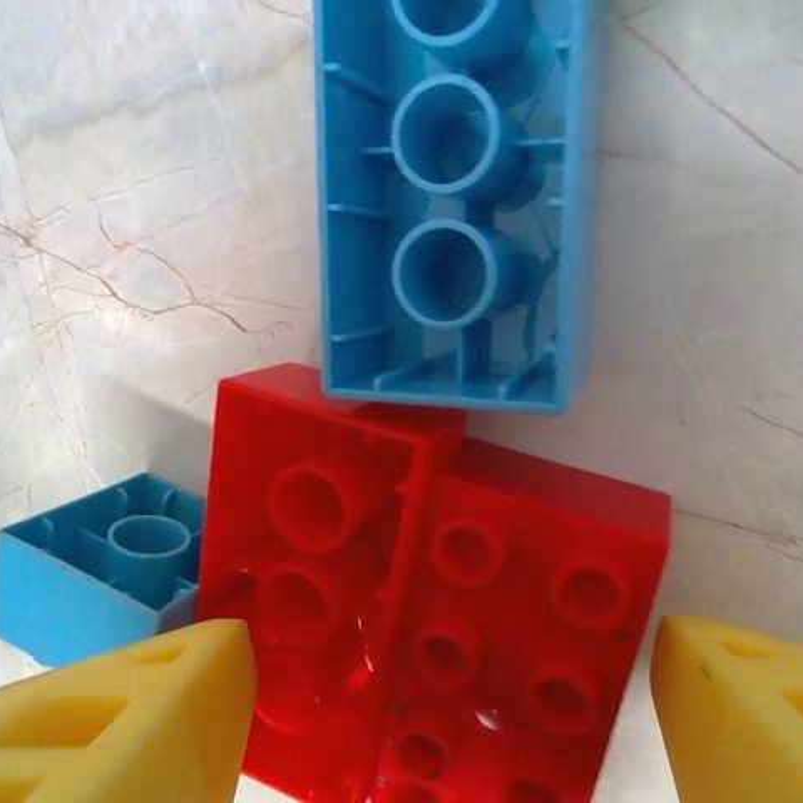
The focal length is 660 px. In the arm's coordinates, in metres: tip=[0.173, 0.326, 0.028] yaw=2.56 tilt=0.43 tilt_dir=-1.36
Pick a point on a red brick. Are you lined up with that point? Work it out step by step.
Red brick: at (484, 586)
Spot straight below the gripper: (451, 651)
Error right in the image ≈ 0.005 m
Error up in the image ≈ 0.012 m
Image right, in the arm's axes = (cos(yaw), sin(yaw)) = (cos(2.56), sin(2.56)) = (-0.836, 0.549)
Image up, in the arm's axes = (-sin(yaw), cos(yaw)) = (-0.549, -0.836)
Move = error right · image right + error up · image up = 0.005 · (-0.836, 0.549) + 0.012 · (-0.549, -0.836) = (-0.011, -0.007) m
Goal = tip + move = (0.173, 0.326) + (-0.011, -0.007) = (0.162, 0.319) m
Length of the move = √((-0.011)² + (-0.007)²) = 0.013 m
Lined up (within 0.02 m)? 0.013 < 0.02, so yes
